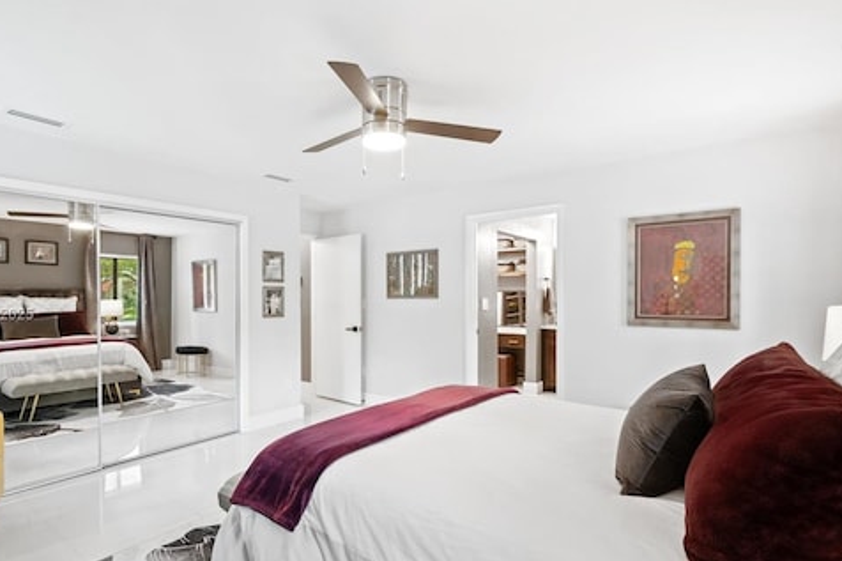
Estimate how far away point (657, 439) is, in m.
1.451
